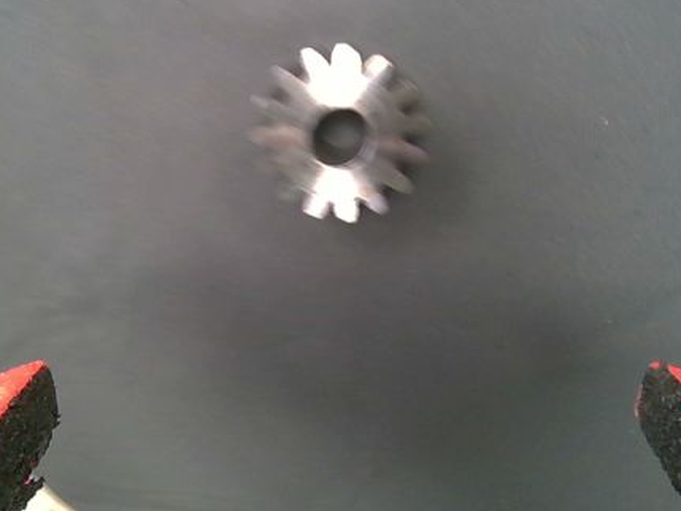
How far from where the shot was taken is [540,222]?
0.177 meters

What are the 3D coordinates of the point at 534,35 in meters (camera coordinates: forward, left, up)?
(0.160, -0.050, 0.057)

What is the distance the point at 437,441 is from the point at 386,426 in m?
0.017

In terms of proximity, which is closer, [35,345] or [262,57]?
[262,57]

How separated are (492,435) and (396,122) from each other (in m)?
0.112

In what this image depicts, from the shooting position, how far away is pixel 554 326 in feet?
0.616

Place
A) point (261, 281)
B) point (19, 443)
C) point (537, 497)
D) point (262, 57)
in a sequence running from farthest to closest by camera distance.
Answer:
point (537, 497)
point (261, 281)
point (262, 57)
point (19, 443)

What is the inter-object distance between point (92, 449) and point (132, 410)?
2.4 cm

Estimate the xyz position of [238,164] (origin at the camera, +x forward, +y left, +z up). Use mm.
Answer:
(175, 29, 26)

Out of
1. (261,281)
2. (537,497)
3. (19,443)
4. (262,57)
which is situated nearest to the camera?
(19,443)

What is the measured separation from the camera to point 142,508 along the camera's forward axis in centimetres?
22.2

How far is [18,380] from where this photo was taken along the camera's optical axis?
3.38 inches

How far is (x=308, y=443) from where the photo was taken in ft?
0.682

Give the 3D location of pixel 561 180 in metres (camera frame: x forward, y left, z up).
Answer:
(0.173, -0.060, 0.021)

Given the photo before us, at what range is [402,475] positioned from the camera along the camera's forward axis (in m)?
0.210

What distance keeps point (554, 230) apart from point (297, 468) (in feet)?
0.379

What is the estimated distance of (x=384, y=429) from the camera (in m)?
0.204

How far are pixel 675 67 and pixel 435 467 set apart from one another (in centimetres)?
13.9

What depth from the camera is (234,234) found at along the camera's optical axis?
18.3cm

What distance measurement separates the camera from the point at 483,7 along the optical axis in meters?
0.158

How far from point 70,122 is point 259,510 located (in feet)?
0.482

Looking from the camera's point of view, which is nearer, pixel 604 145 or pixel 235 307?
pixel 604 145

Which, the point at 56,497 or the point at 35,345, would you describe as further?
the point at 56,497
